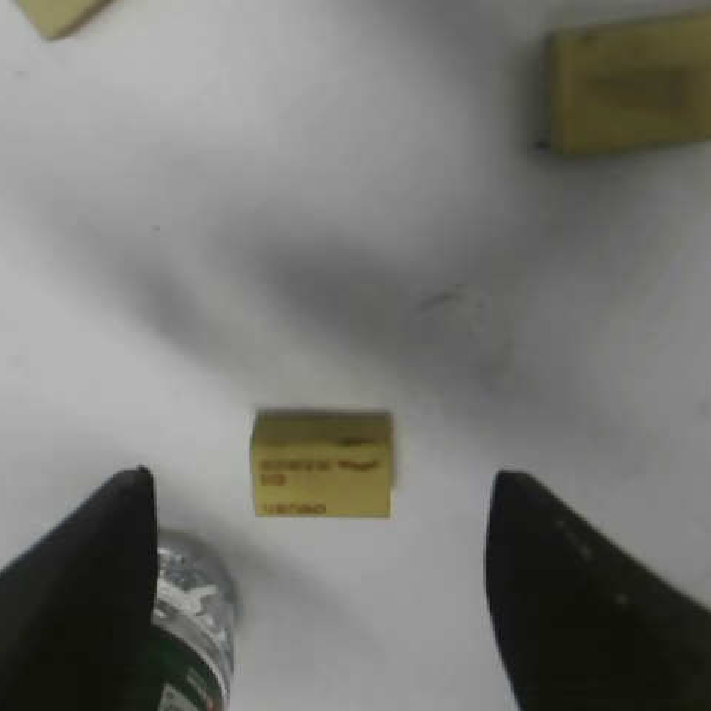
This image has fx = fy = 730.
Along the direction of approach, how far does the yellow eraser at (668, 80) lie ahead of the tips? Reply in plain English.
3.3cm more.
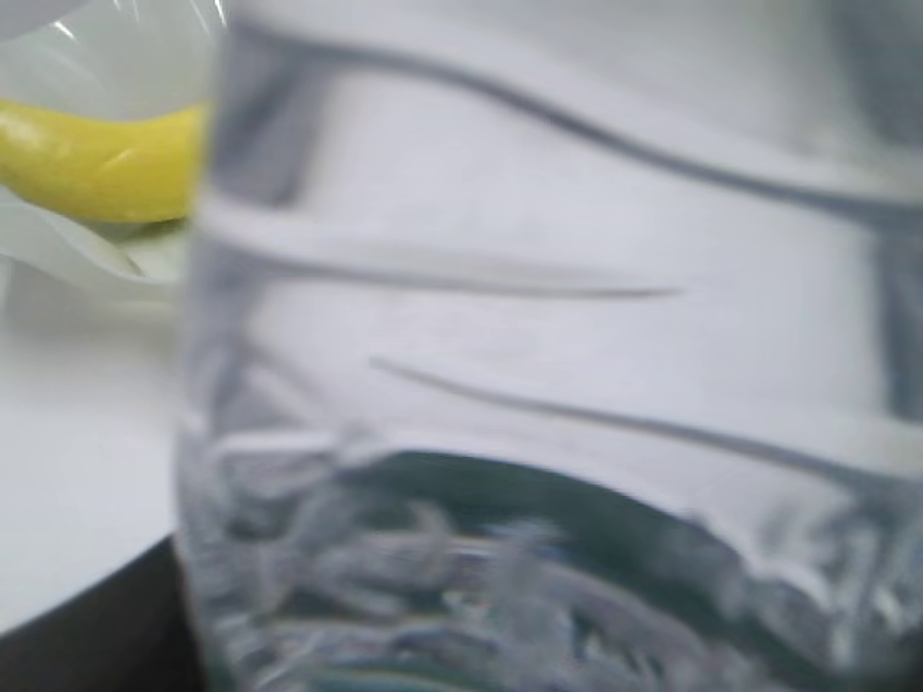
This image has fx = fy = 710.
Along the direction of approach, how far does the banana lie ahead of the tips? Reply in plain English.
13.6cm more.
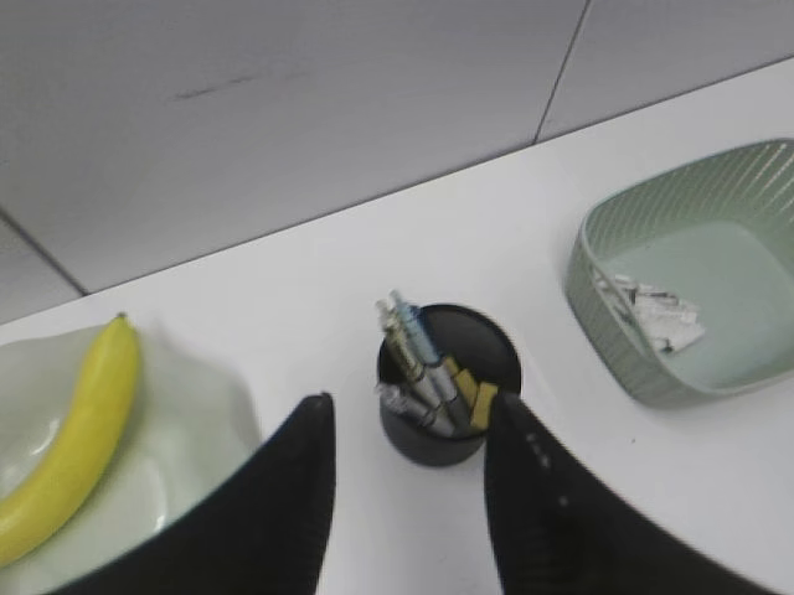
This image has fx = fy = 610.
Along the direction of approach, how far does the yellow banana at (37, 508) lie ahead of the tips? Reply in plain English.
18.8cm more.
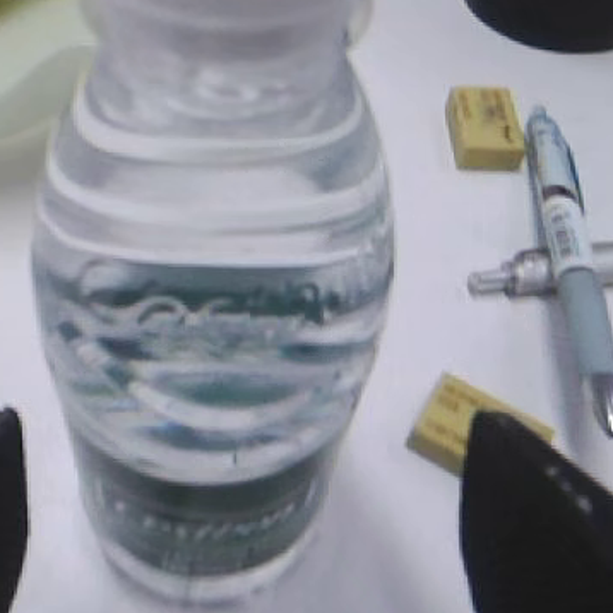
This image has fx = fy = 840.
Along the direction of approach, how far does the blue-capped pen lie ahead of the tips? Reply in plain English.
15.1cm more.
